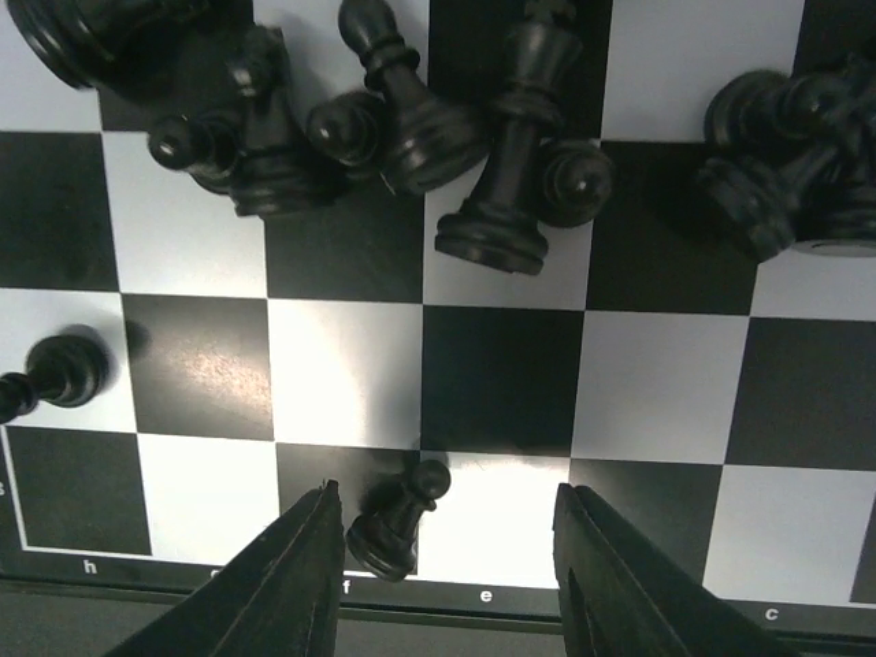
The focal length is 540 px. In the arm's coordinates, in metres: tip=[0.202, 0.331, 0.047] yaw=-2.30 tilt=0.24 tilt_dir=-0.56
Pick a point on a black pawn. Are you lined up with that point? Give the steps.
Black pawn: at (381, 537)
Going straight down, the gripper lands at: (451, 469)
Gap right in the picture: about -0.015 m
Gap up in the picture: about -0.013 m
Picture right, in the arm's axes = (cos(yaw), sin(yaw)) = (cos(-2.30), sin(-2.30)) = (-0.666, -0.746)
Picture up, in the arm's axes = (-sin(yaw), cos(yaw)) = (0.746, -0.666)
Move = gap right * picture right + gap up * picture up = -0.015 * (-0.666, -0.746) + (-0.013) * (0.746, -0.666) = (0.000, 0.020) m
Target = tip + move = (0.202, 0.331) + (0.000, 0.020) = (0.202, 0.351) m
Distance to move = sqrt(0.000^2 + 0.020^2) = 0.02000 m
Lined up (within 0.02 m)? 0.02000 >= 0.02, so no
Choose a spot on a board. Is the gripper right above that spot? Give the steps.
Board: at (686, 379)
Going straight down, the gripper lands at: (451, 469)
Gap right in the picture: about 0.046 m
Gap up in the picture: about 0.020 m
Picture right, in the arm's axes = (cos(yaw), sin(yaw)) = (cos(-2.30), sin(-2.30)) = (-0.666, -0.746)
Picture up, in the arm's axes = (-sin(yaw), cos(yaw)) = (0.746, -0.666)
Move = gap right * picture right + gap up * picture up = 0.046 * (-0.666, -0.746) + 0.020 * (0.746, -0.666) = (-0.016, -0.048) m
Target = tip + move = (0.202, 0.331) + (-0.016, -0.048) = (0.186, 0.283) m
Distance to move = sqrt((-0.016)^2 + (-0.048)^2) = 0.051 m
Lined up (within 0.02 m)? 0.051 >= 0.02, so no
